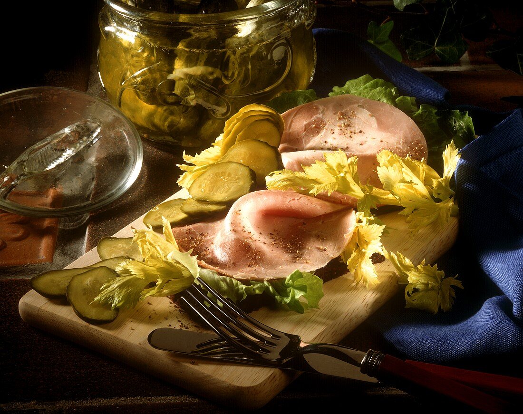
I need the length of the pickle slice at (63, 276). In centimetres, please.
5.8 cm

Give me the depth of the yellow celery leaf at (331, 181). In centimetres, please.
54.0 cm

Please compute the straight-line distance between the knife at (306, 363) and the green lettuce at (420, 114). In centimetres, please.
24.4 cm

